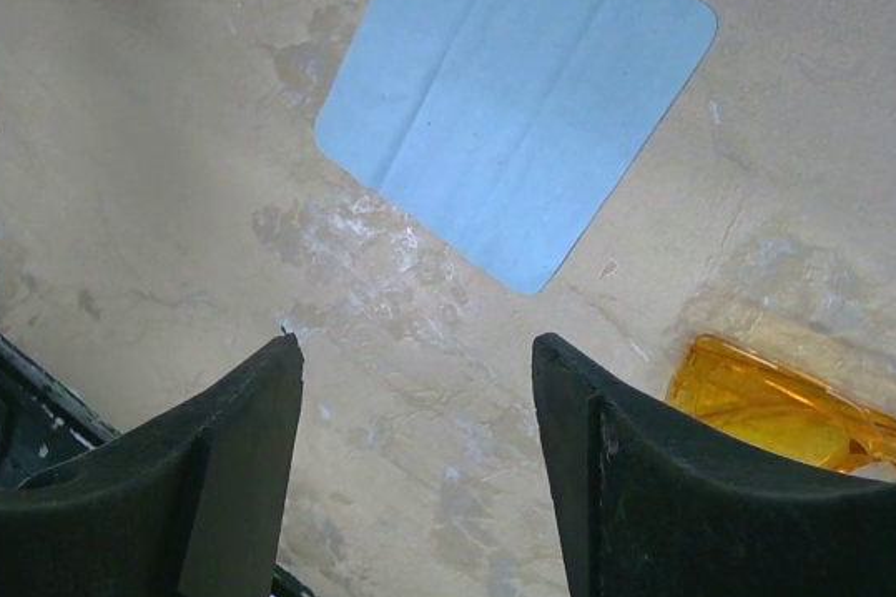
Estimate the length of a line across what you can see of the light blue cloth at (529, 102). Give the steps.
Real size ≈ 13.8 cm
Endpoints: (366, 13), (633, 159)
Size in pixels = √((633 − 366)² + (159 − 13)²) = 304 px
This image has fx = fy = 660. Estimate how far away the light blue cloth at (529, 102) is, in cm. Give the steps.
Distance = focal length × real size ÷ size in pixels = 660 × 13.8 ÷ 304 = 30.0 cm
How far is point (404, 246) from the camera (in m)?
0.313
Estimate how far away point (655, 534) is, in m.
0.073
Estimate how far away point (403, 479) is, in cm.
33.7
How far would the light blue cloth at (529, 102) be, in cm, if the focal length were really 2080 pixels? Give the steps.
Distance = focal length × real size ÷ size in pixels = 2080 × 13.8 ÷ 304 = 94.4 cm
